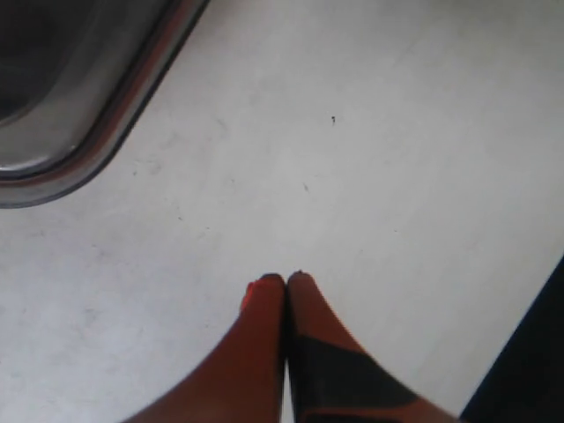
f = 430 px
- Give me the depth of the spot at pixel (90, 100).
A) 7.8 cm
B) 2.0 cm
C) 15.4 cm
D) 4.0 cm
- C)
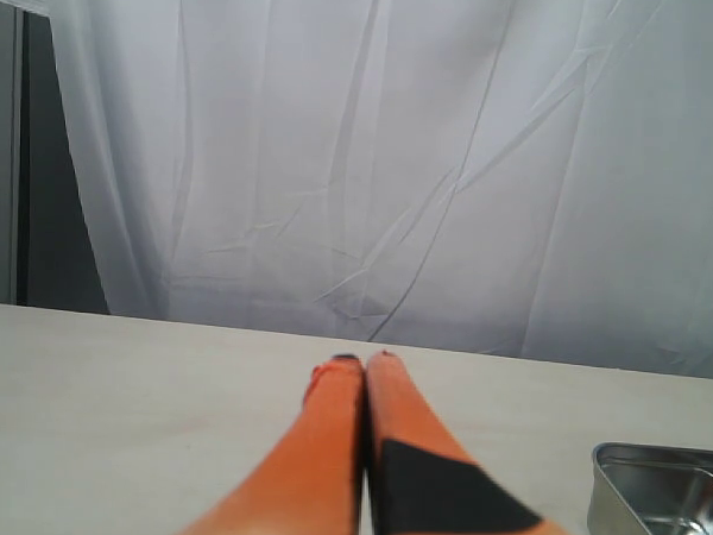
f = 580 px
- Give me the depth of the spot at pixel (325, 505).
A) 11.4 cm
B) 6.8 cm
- B)
